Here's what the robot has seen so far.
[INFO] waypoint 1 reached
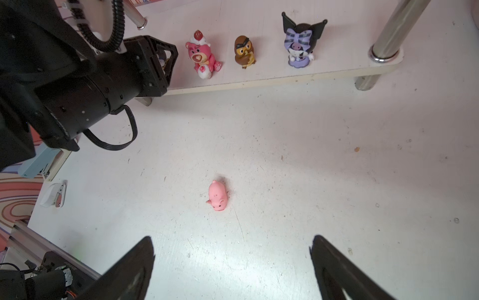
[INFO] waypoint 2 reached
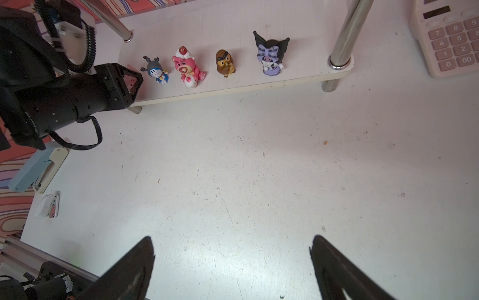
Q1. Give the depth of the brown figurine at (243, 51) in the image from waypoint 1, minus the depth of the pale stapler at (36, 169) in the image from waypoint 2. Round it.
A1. -8 inches

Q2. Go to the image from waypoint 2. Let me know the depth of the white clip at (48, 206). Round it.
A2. 18 inches

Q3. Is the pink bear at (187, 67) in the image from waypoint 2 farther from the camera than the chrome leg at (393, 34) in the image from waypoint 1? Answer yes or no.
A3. yes

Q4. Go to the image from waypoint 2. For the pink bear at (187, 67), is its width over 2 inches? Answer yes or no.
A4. no

